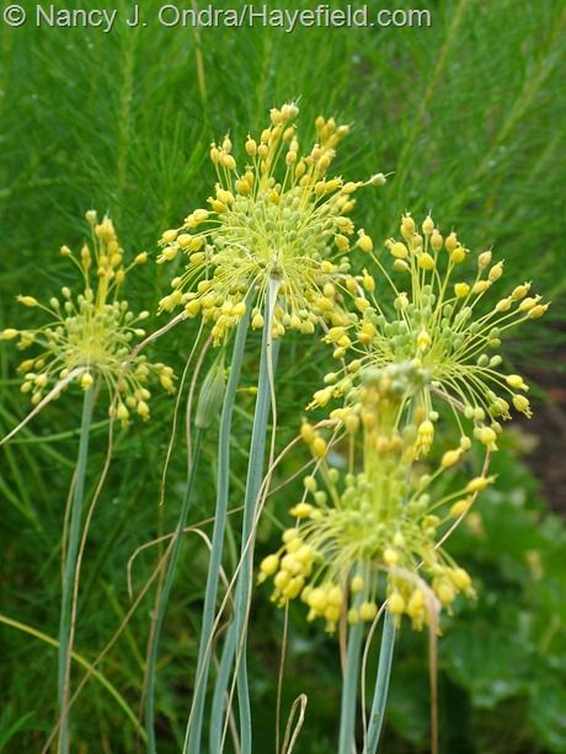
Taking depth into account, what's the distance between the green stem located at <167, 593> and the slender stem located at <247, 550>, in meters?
0.064
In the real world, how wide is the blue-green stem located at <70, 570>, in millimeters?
4
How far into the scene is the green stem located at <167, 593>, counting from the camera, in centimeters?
52.9
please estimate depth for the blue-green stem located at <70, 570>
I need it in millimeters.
528
